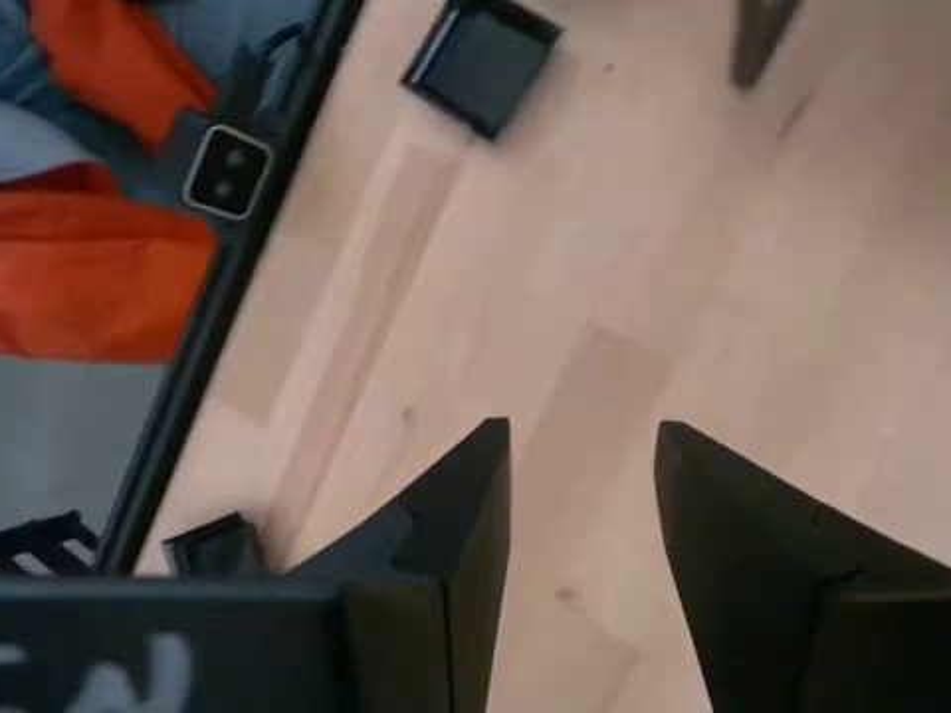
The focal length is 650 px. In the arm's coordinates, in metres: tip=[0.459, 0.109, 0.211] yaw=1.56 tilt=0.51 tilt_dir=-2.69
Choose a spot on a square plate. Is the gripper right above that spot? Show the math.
Square plate: pixel (480, 62)
Where the gripper would land: (646, 433)
Offset right in the picture ≈ -0.077 m
Offset up in the picture ≈ 0.181 m
Picture right, in the arm's axes = (cos(yaw), sin(yaw)) = (cos(1.56), sin(1.56)) = (0.011, 1.000)
Picture up, in the arm's axes = (-sin(yaw), cos(yaw)) = (-1.000, 0.011)
Move = offset right × picture right + offset up × picture up = -0.077 × (0.011, 1.000) + 0.181 × (-1.000, 0.011) = (-0.182, -0.075) m
Goal = tip + move = (0.459, 0.109) + (-0.182, -0.075) = (0.277, 0.034) m
Distance to move = √((-0.182)² + (-0.075)²) = 0.197 m
Lined up (within 0.02 m)? 0.197 ≥ 0.02, so no
